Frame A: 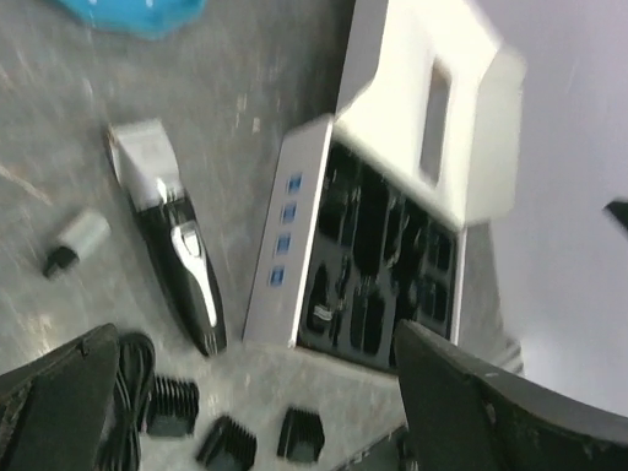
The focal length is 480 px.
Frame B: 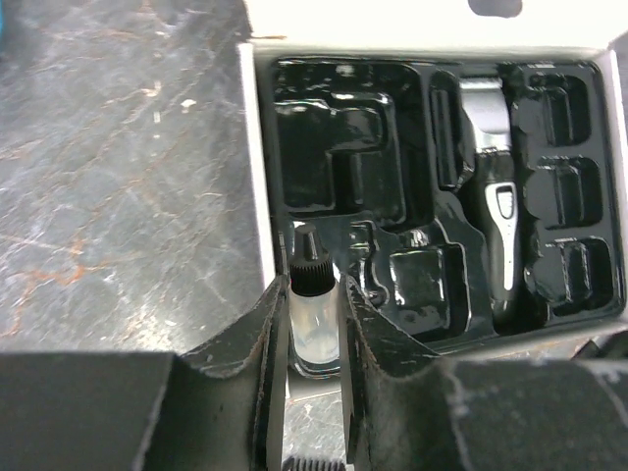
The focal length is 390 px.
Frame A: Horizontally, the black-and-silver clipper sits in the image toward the left.
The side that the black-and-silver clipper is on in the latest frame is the right.
